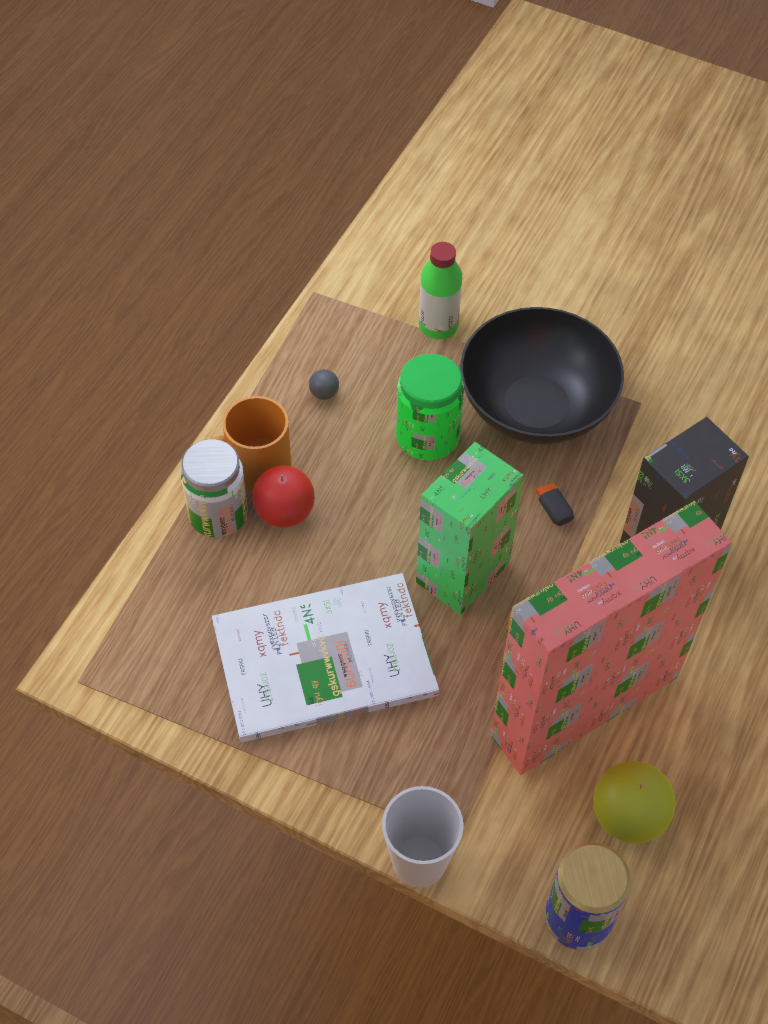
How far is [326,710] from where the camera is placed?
1.525m

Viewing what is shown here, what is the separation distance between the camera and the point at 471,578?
1.556 m

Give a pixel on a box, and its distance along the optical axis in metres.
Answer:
(605, 636), 1.328 metres

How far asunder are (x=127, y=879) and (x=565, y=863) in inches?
43.44

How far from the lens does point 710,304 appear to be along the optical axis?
1.853 m

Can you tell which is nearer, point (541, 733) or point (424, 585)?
point (541, 733)

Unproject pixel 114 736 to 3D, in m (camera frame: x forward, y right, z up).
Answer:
(1.526, -0.280, -0.233)

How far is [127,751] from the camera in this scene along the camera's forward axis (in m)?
1.537

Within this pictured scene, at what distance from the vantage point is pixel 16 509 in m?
2.613

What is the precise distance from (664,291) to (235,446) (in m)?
0.608

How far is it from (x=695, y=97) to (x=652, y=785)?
1.072m

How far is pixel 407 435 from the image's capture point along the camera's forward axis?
1683mm

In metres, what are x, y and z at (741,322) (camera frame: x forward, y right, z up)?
(1.837, 0.448, 0.237)

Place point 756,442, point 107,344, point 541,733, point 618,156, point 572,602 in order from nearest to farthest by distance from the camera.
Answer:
point 572,602 < point 541,733 < point 756,442 < point 618,156 < point 107,344

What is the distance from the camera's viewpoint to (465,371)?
1725 mm

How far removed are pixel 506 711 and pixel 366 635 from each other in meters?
0.199

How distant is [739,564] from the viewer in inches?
64.82

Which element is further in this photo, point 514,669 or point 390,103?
point 390,103
